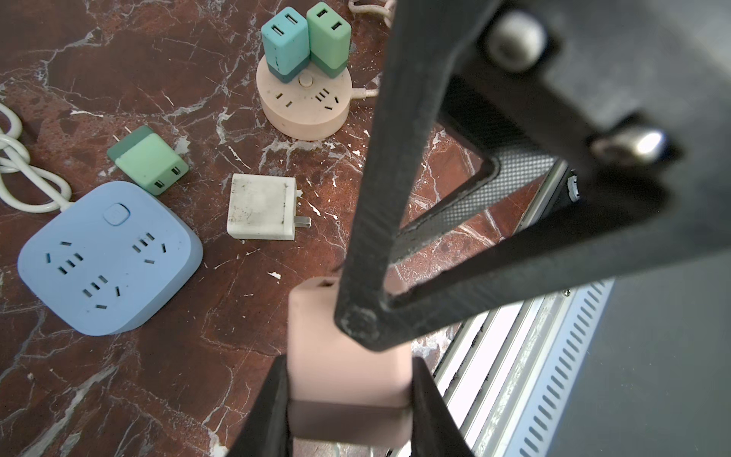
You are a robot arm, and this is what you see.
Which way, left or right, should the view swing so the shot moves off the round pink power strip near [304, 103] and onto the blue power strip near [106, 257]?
Left.
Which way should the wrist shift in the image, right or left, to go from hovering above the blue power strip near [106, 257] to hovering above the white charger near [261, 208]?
Right.
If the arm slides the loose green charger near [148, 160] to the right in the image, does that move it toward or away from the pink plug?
Toward.
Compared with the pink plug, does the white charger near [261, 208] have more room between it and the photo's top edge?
No.
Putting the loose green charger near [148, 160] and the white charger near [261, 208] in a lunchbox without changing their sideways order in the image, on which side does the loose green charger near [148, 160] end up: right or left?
Left.
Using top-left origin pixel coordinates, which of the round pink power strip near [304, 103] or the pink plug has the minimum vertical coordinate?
The round pink power strip.
